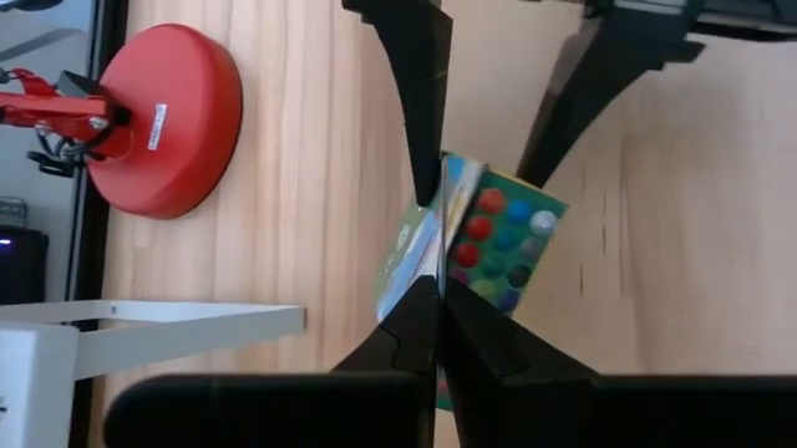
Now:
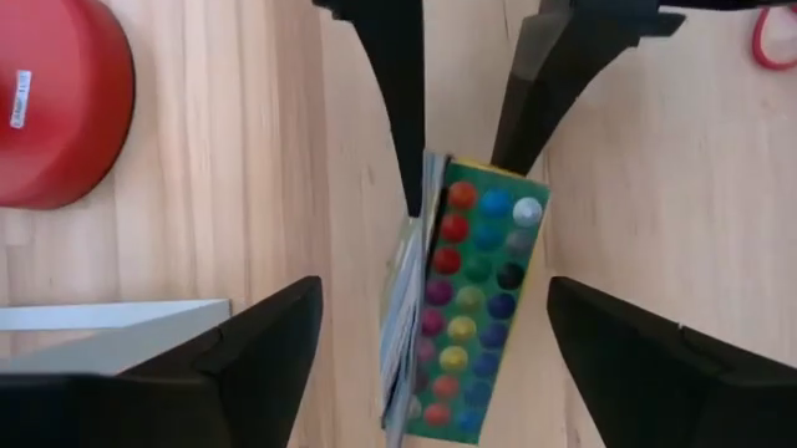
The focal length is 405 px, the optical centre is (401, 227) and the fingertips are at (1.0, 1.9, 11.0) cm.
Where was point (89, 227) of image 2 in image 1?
[195, 235]
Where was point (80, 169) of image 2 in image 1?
[193, 185]
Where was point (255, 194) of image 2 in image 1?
[334, 212]
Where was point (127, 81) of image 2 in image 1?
[236, 111]
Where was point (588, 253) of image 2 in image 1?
[671, 282]
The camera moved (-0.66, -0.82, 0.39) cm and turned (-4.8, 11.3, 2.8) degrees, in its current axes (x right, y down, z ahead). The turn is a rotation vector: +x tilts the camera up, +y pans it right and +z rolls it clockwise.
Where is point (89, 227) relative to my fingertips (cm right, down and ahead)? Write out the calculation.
In image 1: (195, 235)
Lens distortion: small, but there's too little parallax to triangulate reliably
Depth by eye ≈ 25.5 cm
Right of the camera ≈ -20.0 cm
Down from the camera ≈ 0.0 cm
Offset = (right, down, depth) − fingertips = (-20.0, 0.0, 25.5) − (1.0, 1.9, 11.0) = (-21.0, -1.9, 14.5) cm
Would the fingertips close on that exact spot? no
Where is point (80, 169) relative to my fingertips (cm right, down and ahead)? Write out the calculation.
In image 1: (193, 185)
Lens distortion: small
With the camera's turn undone = (193, 185) rotated by (4.8, -11.3, -2.8) degrees = (72, 156)
Shift in y = 156 − 169 = -13 px
Pixels from centre = 156 − 227 = -71 px
Depth = (focal length × move down − pixels from centre × move ahead) / shift = (405 × (-0.82) − (-71) × 0.39) / (-13) = (-332.1 − (-27.69)) / (-13) = -304.41 / (-13) = 23.4 cm
Right of the camera ≈ -18.9 cm
Down from the camera ≈ -3.4 cm
Offset = (right, down, depth) − fingertips = (-18.9, -3.4, 23.4) − (1.0, 1.9, 11.0) = (-19.9, -5.3, 12.4) cm
Would the fingertips close on that exact spot? no
